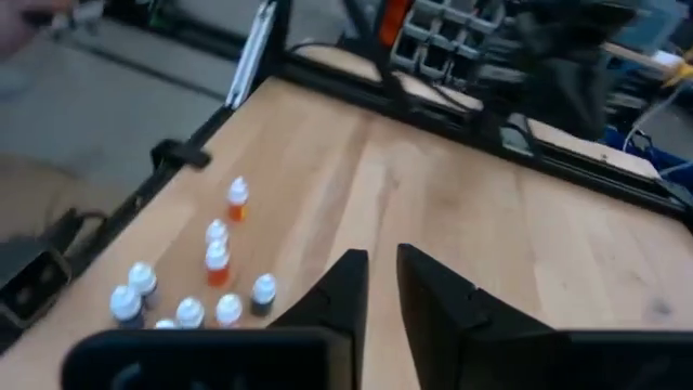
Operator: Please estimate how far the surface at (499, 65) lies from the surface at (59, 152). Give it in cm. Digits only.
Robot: 162.9
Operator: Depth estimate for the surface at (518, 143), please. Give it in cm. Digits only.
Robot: 56.3
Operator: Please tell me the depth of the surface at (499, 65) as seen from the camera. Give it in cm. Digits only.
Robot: 33.6
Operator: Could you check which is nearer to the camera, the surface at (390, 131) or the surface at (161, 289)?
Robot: surface at (161, 289)
